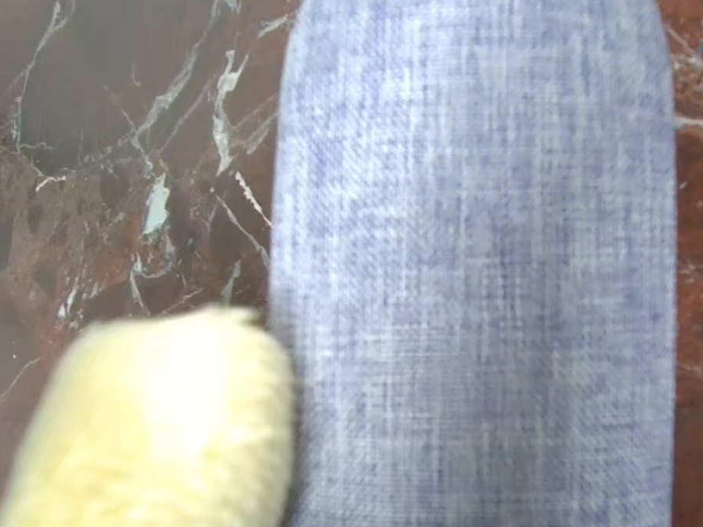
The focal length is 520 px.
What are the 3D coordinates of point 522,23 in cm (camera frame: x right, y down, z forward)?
(2.4, -3.1, 7.3)

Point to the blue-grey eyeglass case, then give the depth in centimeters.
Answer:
[471,336], 6.7 centimeters

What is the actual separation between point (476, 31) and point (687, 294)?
61 mm

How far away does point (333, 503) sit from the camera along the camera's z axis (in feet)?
0.23

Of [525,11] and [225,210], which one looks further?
[225,210]

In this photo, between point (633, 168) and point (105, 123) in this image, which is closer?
point (633, 168)

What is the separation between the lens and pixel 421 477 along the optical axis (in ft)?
0.22

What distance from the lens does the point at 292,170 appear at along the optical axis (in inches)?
3.24

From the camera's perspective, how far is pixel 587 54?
0.07 meters

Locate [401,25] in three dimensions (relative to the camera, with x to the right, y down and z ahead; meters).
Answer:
(0.008, -0.031, 0.078)

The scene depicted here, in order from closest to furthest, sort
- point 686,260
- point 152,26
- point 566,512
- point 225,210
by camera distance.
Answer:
point 566,512 < point 686,260 < point 225,210 < point 152,26

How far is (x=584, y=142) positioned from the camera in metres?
0.07

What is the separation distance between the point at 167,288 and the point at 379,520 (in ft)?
0.51

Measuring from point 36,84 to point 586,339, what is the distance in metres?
0.32

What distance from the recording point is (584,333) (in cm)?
6.5

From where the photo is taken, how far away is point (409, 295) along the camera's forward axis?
0.232 feet

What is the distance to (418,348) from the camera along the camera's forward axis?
0.07 metres
